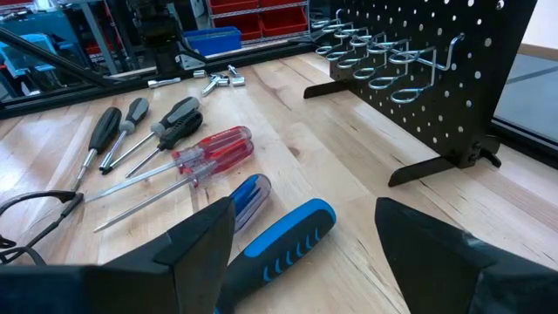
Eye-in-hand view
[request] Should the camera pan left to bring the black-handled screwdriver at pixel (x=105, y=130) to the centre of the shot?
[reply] Yes
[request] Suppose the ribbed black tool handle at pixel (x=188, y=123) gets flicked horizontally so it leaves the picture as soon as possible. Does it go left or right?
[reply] Left
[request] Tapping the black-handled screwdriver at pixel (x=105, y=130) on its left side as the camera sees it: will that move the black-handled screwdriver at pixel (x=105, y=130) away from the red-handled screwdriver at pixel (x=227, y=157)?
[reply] No
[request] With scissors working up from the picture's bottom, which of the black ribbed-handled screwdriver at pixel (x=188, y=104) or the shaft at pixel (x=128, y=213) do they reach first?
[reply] The shaft
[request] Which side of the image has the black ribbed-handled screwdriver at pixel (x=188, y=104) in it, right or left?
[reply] Left
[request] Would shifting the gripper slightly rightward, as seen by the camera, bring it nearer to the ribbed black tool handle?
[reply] No
